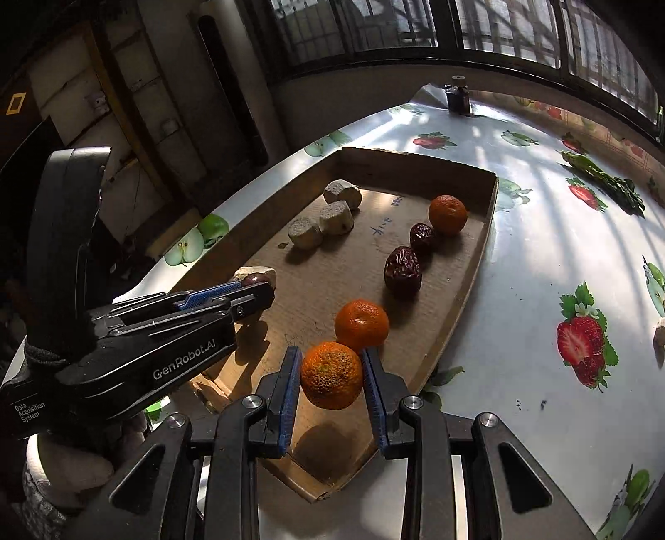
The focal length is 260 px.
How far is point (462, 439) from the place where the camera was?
6.1 centimetres

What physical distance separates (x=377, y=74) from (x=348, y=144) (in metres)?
1.15

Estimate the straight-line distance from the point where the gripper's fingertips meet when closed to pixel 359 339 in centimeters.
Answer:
2.3

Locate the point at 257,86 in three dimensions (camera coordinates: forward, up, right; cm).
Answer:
(133.6, 141.2, -50.2)

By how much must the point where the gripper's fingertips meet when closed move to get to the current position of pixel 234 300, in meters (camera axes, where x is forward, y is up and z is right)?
(0.014, 0.028, -0.057)

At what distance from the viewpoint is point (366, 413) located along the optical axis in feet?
0.45

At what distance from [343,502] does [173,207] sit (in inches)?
77.03

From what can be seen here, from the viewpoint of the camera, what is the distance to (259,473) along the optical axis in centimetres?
12.5

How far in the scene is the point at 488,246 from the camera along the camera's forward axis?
191 millimetres

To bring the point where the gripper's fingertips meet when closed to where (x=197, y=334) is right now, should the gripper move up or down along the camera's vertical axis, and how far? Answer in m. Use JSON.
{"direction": "up", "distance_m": 0.017}

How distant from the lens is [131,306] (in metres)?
0.12

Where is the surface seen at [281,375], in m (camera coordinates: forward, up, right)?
(0.094, -0.034, -0.018)

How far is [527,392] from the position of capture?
0.11 m

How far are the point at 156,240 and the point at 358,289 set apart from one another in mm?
1625

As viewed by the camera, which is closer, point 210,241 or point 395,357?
point 395,357

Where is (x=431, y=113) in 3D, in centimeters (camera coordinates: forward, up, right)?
(45.1, 39.7, 23.5)

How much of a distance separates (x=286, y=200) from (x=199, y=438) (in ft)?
0.82

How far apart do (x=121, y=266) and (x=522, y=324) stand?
1.91 metres

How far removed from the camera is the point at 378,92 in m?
1.10

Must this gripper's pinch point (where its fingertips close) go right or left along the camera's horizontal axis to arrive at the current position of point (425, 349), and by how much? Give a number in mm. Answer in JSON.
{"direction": "right", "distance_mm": 61}

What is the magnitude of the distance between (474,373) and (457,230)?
0.12 metres

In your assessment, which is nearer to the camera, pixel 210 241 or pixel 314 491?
pixel 314 491

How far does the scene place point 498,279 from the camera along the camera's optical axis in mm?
169

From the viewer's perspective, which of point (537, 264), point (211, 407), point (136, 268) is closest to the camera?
point (211, 407)

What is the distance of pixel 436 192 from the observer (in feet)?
0.81

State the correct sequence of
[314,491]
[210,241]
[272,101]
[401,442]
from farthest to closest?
[272,101]
[210,241]
[314,491]
[401,442]

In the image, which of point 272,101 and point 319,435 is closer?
point 319,435
